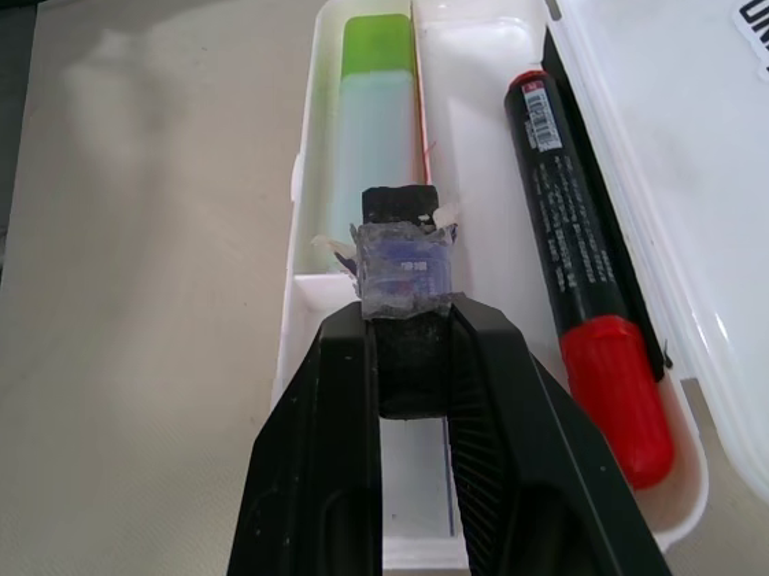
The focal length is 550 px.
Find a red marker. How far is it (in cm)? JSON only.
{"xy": [612, 381], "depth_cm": 12.3}
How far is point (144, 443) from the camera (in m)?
0.17
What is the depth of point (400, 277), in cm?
9.3
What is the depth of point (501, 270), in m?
0.18
